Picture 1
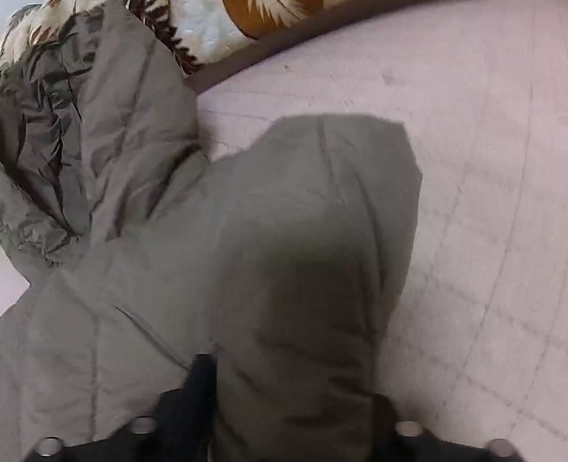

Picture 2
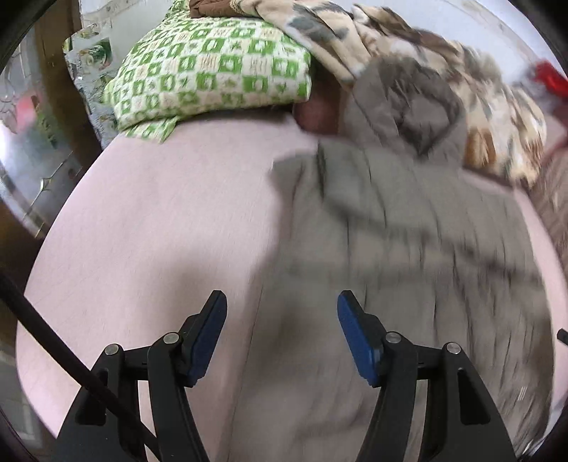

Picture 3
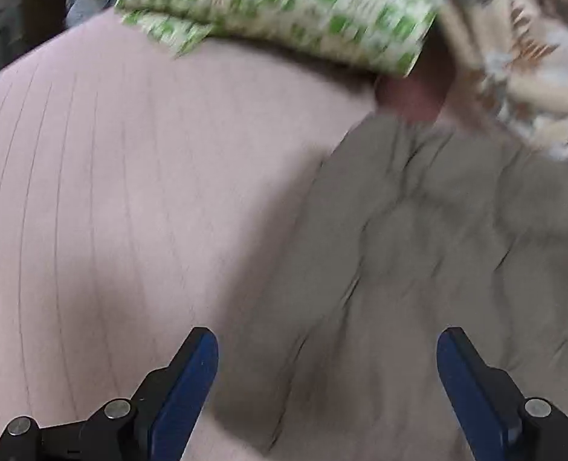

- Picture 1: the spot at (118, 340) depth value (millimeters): 155
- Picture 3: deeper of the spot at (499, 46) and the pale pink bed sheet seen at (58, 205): spot at (499, 46)
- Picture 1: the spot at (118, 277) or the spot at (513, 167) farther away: spot at (118, 277)
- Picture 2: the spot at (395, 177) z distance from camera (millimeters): 244
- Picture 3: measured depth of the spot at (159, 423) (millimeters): 67
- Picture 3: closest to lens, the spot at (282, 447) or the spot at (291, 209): spot at (282, 447)
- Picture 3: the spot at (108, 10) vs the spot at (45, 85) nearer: spot at (45, 85)
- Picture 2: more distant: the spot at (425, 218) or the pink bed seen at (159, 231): pink bed seen at (159, 231)
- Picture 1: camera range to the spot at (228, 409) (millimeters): 92
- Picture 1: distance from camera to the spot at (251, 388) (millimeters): 95
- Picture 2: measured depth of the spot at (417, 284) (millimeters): 209
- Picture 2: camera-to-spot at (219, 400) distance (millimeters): 164
